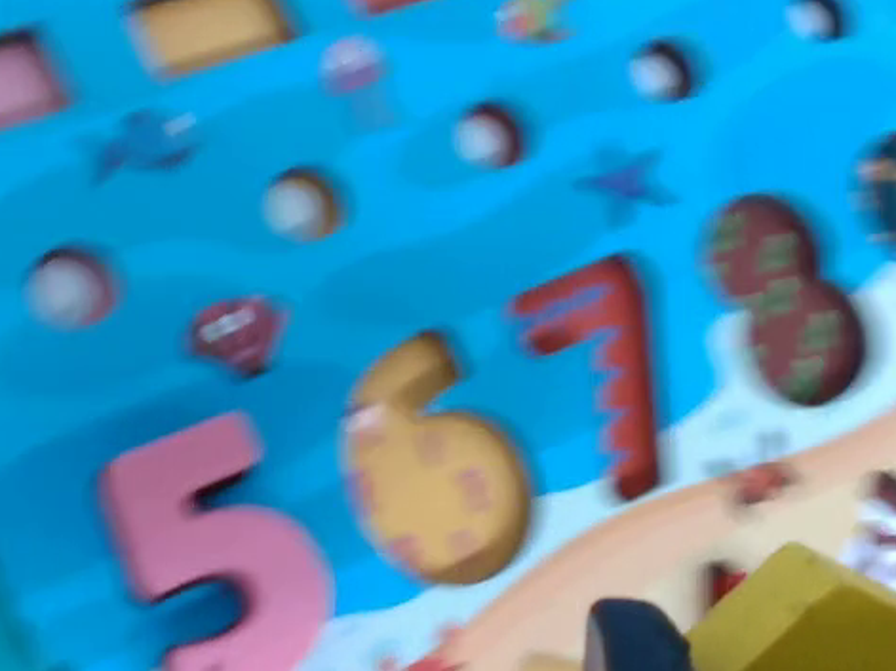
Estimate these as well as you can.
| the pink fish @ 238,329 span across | 12 mm. |
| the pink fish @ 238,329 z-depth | 176 mm. |
